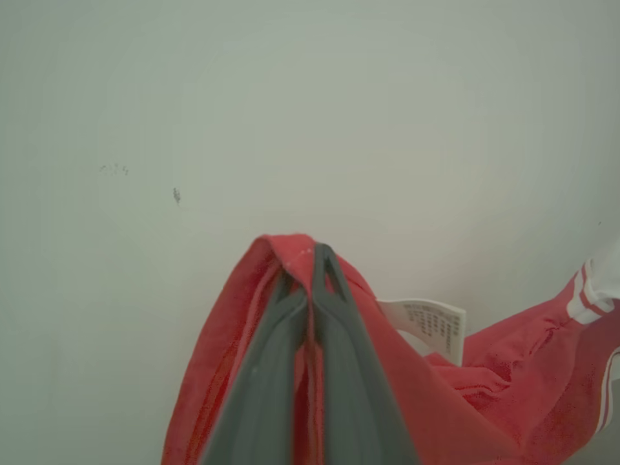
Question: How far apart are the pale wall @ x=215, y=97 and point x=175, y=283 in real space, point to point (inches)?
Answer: 5.2 inches

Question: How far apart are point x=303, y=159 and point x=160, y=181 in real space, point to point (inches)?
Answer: 4.0 inches

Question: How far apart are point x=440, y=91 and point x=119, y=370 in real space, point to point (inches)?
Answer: 16.9 inches

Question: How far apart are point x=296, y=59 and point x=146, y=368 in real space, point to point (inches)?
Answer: 10.0 inches

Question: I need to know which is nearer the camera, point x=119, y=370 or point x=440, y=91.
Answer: Point x=119, y=370

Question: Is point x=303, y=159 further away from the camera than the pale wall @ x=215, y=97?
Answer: Yes

